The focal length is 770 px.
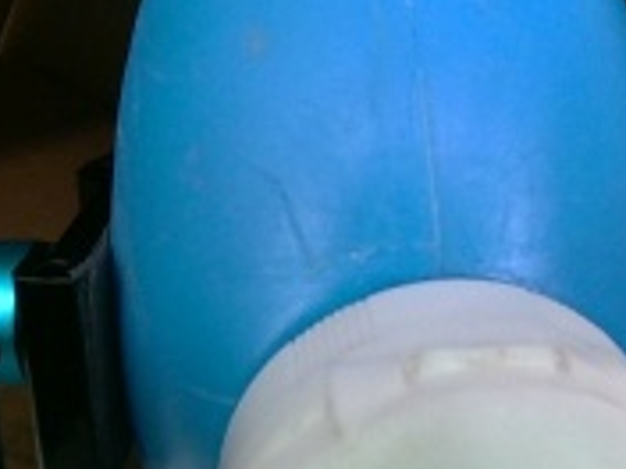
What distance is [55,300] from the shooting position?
7.9cm

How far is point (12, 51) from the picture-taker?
0.224m

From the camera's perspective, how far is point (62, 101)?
0.713 ft

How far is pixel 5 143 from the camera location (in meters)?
0.177

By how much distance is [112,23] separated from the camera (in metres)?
0.225

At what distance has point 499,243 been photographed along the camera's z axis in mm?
72

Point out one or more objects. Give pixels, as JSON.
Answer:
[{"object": "blue bottle", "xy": [403, 94]}]

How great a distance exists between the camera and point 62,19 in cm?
22.3

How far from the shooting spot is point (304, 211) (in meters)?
0.072
